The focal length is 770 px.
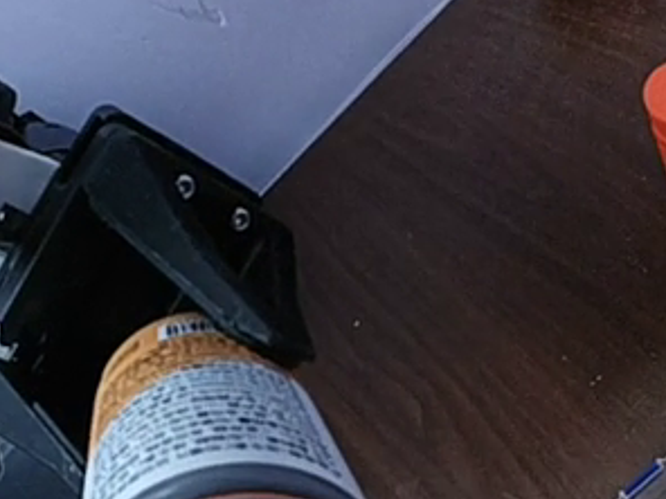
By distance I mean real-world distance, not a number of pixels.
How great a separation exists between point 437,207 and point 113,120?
42.5cm

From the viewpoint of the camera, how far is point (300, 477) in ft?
0.35

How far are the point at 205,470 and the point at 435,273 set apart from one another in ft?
1.59

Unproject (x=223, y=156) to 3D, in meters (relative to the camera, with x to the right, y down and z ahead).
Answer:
(-0.110, -0.095, 0.769)

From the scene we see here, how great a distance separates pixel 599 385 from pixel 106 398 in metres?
0.38

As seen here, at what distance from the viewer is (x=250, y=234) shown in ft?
0.72

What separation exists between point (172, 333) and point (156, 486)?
0.214ft

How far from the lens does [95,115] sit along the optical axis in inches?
8.51

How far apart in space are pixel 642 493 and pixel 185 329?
1.136 ft

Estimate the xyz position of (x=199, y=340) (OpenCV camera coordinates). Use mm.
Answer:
(-28, 19, 160)

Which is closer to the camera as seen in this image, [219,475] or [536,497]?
[219,475]

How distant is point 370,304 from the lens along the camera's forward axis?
0.60m

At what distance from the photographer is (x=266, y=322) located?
0.16 m

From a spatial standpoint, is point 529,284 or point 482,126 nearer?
point 529,284

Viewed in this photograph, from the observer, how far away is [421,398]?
52.7 cm

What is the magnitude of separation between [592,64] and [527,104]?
0.217 feet

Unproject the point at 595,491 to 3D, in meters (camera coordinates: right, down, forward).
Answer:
(0.161, 0.139, 0.425)

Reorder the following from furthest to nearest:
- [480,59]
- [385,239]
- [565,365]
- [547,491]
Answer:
[480,59], [385,239], [565,365], [547,491]

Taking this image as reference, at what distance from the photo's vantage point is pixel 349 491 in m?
0.11

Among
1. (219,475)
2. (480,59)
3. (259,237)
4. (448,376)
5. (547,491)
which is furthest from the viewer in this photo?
(480,59)

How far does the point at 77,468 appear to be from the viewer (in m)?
0.18

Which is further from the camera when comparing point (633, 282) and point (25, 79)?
point (25, 79)

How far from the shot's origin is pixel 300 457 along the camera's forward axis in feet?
0.37
